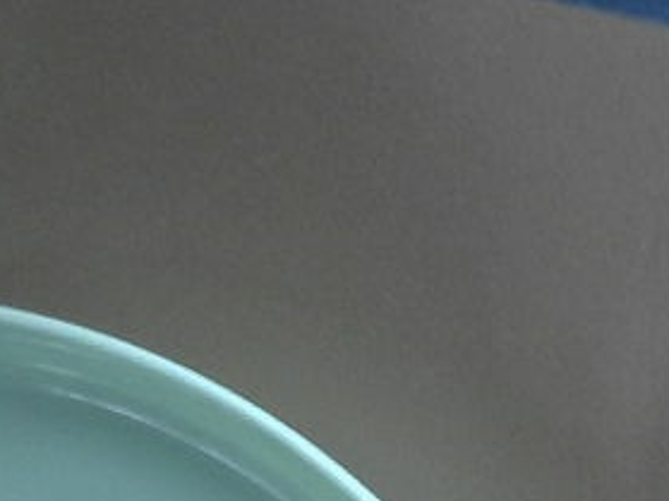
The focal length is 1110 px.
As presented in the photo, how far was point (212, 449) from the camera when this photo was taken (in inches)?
6.04

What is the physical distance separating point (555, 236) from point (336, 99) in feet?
0.118

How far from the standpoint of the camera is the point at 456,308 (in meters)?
0.155

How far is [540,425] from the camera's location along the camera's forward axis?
0.153 meters

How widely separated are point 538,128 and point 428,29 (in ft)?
0.067

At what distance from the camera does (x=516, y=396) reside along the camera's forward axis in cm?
15.3

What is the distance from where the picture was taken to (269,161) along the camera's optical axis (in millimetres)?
159

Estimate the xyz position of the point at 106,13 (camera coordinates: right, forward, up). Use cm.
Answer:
(-3.2, 16.4, 3.3)

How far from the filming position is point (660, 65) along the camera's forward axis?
0.151m

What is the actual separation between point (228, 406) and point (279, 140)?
3.8 cm

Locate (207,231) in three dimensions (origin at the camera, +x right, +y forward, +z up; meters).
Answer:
(-0.018, 0.161, 0.003)

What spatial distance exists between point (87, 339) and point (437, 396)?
48 millimetres

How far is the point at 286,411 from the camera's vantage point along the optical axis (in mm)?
158

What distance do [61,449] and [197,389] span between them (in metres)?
0.021

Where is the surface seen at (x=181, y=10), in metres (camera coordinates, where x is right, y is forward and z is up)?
(-0.021, 0.162, 0.033)

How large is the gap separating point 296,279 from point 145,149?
2.8 cm

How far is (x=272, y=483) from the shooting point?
15.2 centimetres

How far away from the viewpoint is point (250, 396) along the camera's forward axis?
15.9cm
